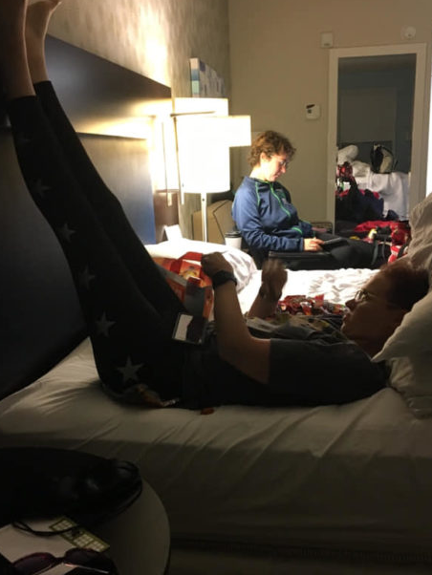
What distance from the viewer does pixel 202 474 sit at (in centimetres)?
109

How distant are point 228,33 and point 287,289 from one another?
9.92 feet

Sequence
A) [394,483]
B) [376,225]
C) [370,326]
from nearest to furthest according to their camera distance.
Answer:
[394,483]
[370,326]
[376,225]

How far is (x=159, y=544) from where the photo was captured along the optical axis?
0.80 meters

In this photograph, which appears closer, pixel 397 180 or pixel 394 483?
pixel 394 483

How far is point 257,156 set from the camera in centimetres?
331

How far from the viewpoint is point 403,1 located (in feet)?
14.4

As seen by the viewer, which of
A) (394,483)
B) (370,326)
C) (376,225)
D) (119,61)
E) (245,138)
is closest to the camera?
(394,483)

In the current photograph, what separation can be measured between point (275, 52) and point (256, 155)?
68.4 inches

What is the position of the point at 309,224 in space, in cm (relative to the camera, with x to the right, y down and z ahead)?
(60, -40, 370)

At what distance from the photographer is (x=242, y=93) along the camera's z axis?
4735mm

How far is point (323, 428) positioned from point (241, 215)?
2273 mm

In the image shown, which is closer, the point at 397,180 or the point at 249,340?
the point at 249,340

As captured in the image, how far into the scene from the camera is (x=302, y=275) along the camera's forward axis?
2.69 m

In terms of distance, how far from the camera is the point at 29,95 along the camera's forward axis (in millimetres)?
1210

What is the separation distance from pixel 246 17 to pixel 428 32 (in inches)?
55.5

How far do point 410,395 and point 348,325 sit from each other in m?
0.32

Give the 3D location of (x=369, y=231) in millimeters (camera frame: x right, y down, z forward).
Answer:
(1064, -387, 3985)

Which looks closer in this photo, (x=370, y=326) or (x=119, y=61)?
(x=370, y=326)

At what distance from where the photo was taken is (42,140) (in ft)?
3.99

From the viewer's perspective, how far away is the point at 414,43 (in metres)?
4.44

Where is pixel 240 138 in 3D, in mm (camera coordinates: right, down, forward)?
(123, -751, 2918)

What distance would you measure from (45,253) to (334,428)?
2.63 ft
